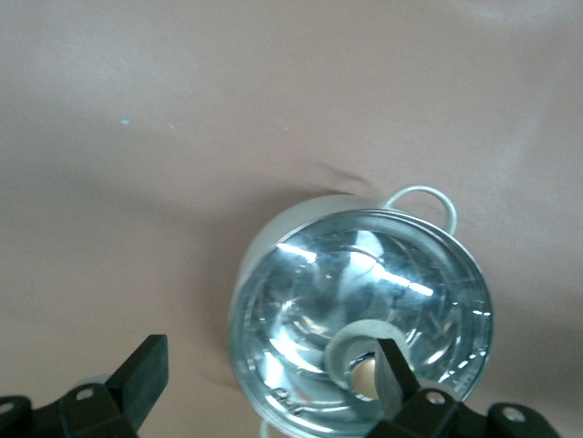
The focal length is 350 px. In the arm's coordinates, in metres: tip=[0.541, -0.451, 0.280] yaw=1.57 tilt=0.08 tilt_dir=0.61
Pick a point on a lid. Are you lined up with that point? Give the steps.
Lid: at (383, 266)
Going straight down, the gripper lands at: (275, 266)
Gap right in the picture ≈ 0.120 m
Gap up in the picture ≈ -0.023 m
Picture right, in the arm's axes = (cos(yaw), sin(yaw)) = (cos(1.57), sin(1.57)) = (0.001, 1.000)
Picture up, in the arm's axes = (-sin(yaw), cos(yaw)) = (-1.000, 0.001)
Move = gap right × picture right + gap up × picture up = 0.120 × (0.001, 1.000) + (-0.023) × (-1.000, 0.001) = (0.023, 0.120) m
New position = tip + move = (0.541, -0.451) + (0.023, 0.120) = (0.564, -0.331) m
Distance to move = √(0.023² + 0.120²) = 0.122 m
Lined up (within 0.02 m)? 0.122 ≥ 0.02, so no
